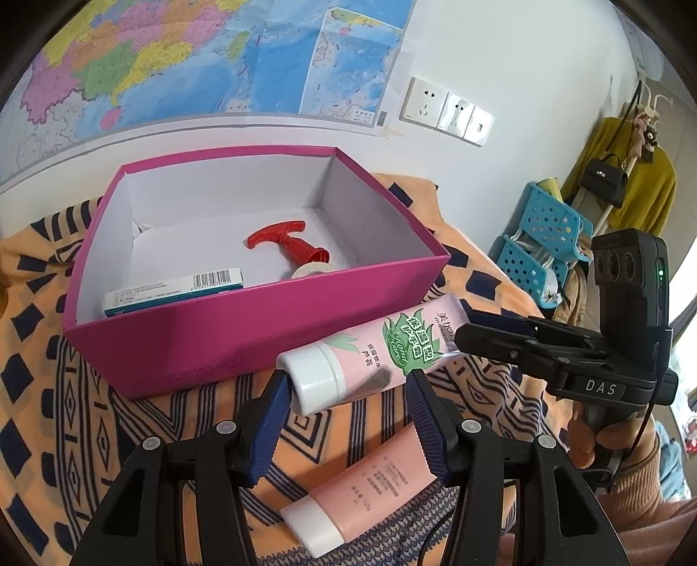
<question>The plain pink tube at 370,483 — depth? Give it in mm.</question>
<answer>About 150 millimeters.</answer>
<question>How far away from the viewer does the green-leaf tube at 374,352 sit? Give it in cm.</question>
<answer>About 13.2 centimeters.</answer>
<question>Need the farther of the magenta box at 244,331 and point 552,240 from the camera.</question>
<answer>Point 552,240.</answer>
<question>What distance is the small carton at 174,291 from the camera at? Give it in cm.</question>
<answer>About 16.3 centimeters.</answer>
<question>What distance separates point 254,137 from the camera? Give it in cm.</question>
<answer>About 30.7 centimeters.</answer>
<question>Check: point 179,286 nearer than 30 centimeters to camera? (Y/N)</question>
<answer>Y.</answer>
